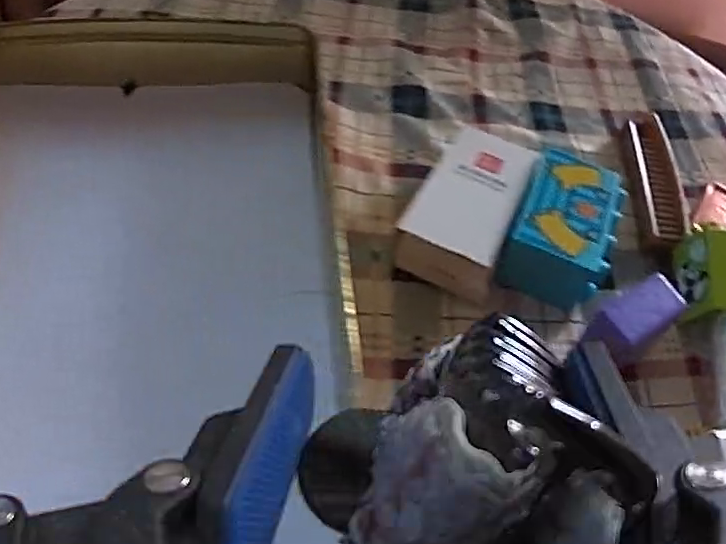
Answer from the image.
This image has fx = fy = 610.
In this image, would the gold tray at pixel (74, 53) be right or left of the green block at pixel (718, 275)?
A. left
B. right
A
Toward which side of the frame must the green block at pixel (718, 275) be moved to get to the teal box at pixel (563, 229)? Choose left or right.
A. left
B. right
A
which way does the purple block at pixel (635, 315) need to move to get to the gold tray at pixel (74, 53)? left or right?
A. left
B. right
A
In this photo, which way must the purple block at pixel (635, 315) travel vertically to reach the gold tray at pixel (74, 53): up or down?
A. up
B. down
A
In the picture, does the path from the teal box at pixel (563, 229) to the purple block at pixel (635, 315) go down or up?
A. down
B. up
A
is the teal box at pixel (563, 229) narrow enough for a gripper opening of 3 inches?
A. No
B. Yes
B
